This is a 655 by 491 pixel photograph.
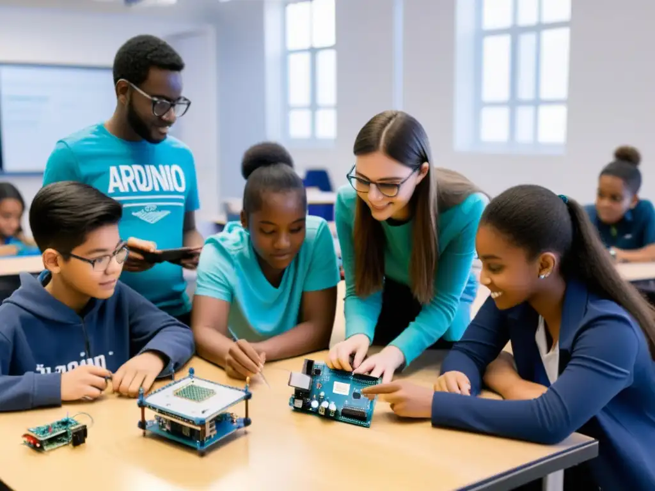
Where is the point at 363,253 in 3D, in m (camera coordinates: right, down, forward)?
(0.10, 0.02, 1.95)

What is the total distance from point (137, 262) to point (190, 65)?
285 inches

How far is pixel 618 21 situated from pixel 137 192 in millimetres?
4262

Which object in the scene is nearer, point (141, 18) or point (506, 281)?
point (506, 281)

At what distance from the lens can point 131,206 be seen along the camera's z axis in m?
2.14

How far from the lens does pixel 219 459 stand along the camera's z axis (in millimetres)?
1302

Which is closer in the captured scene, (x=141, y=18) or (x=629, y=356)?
(x=629, y=356)

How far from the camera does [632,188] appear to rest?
3.89 meters

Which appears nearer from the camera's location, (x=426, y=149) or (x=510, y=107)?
(x=426, y=149)

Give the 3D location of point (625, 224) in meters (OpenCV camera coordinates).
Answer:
(1.75, -0.12, 3.96)

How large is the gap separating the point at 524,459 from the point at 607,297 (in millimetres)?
443

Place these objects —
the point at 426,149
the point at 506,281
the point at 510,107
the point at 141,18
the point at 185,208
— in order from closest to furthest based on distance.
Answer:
the point at 506,281 → the point at 426,149 → the point at 185,208 → the point at 510,107 → the point at 141,18

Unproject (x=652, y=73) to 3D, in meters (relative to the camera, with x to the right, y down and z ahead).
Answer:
(2.34, -1.24, 4.86)

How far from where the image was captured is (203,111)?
28.9 feet

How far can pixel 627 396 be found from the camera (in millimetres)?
1526

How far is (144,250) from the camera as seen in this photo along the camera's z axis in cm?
199

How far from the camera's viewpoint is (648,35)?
15.9 ft

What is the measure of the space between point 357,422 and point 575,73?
468 centimetres

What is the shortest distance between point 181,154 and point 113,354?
80cm

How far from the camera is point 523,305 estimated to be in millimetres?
1714

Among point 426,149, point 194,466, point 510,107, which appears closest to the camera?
point 194,466

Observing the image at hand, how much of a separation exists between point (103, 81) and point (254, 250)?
6809 millimetres

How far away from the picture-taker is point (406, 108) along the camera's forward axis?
6.85 m
